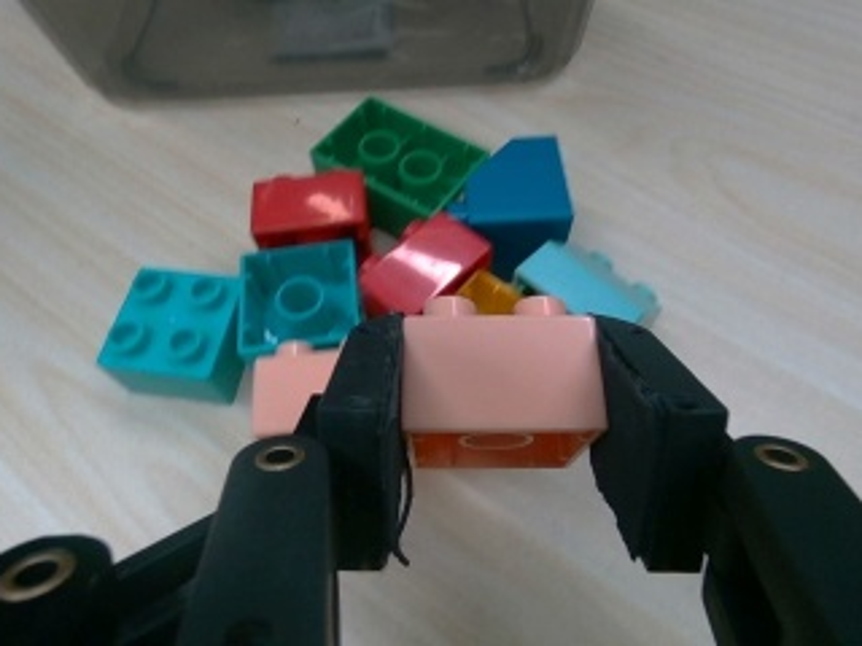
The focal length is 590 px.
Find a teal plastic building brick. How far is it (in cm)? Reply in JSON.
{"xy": [168, 353], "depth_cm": 15.1}
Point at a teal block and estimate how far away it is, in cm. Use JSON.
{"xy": [564, 273], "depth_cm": 14.7}
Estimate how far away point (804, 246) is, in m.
0.192
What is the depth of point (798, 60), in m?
0.238
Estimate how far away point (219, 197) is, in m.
0.207
